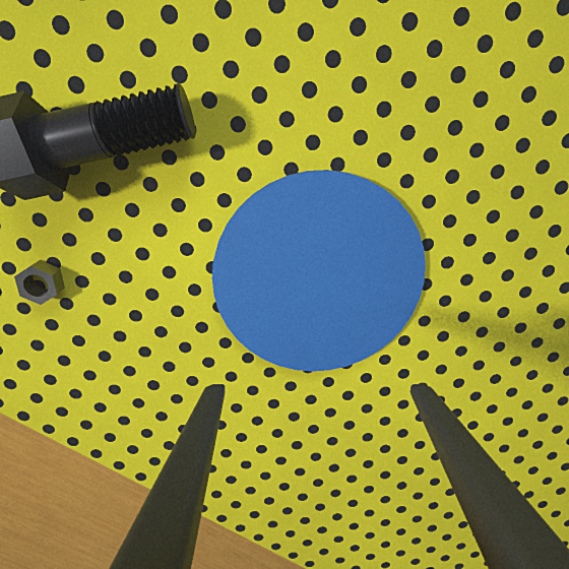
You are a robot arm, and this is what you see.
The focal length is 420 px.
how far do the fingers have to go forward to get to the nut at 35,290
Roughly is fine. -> 8 cm.
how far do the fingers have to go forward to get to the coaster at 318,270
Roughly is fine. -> 9 cm.
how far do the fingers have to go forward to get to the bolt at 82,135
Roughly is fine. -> 6 cm.
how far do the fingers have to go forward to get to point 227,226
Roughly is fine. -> 8 cm.
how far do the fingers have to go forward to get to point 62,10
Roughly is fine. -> 8 cm.
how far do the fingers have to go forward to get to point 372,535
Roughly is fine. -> 10 cm.
